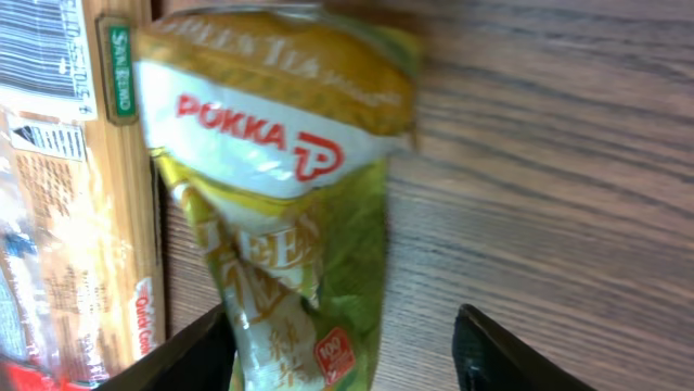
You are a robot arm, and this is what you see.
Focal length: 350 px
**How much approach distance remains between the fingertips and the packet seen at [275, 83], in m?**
about 0.006 metres

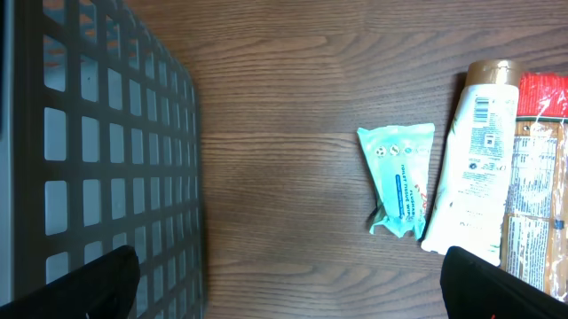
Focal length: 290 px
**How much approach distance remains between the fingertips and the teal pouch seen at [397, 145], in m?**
about 0.224 metres

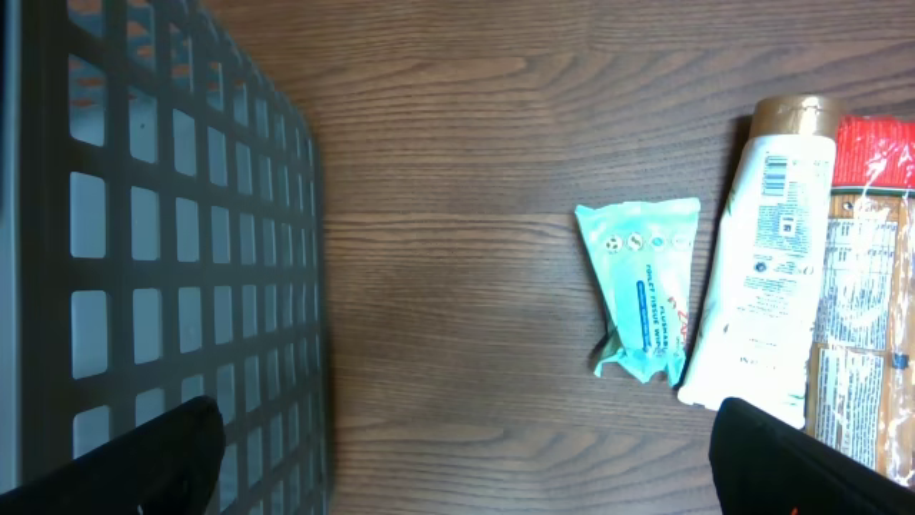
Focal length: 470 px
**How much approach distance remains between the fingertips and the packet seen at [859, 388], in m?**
about 0.152 metres

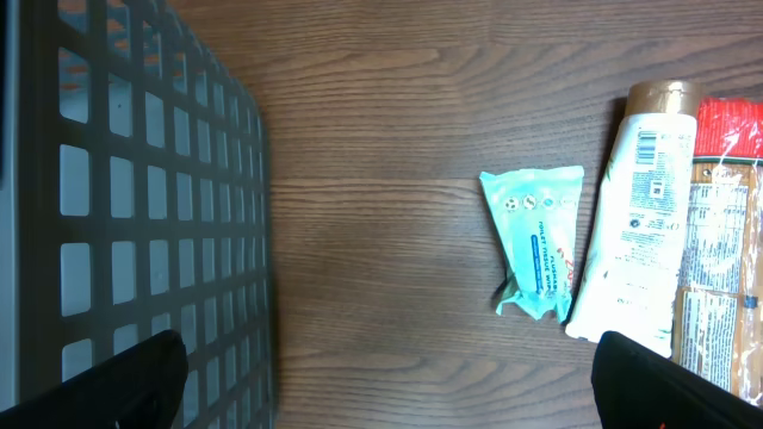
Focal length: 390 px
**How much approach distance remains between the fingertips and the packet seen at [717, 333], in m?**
about 0.149 metres

